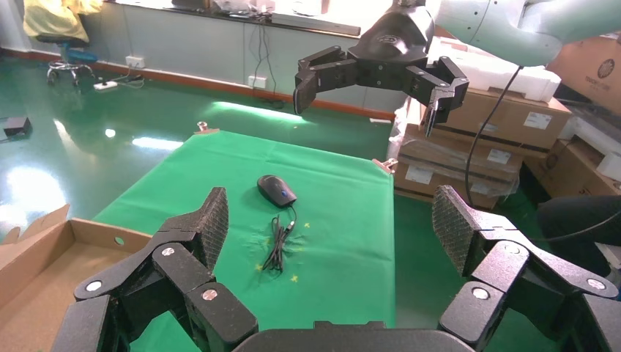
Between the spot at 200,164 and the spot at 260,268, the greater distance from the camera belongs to the spot at 200,164.
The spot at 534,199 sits two hundred twenty-five centimetres from the camera.
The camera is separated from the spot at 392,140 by two hundred four centimetres.
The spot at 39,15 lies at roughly two hundred ninety-three centimetres from the camera.
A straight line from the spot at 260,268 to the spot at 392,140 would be one hundred sixty-four centimetres long.
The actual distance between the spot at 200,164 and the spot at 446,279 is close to one hundred thirty-seven centimetres.
